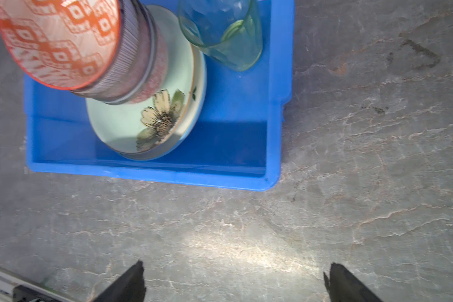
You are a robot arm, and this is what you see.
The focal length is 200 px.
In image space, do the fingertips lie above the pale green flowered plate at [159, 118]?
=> No.
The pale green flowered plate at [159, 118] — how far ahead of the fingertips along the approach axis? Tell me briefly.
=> 22.4 cm or so.
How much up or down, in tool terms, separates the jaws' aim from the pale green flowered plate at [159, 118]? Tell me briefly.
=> Offset is 0.8 cm up.
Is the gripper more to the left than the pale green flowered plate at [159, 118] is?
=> no
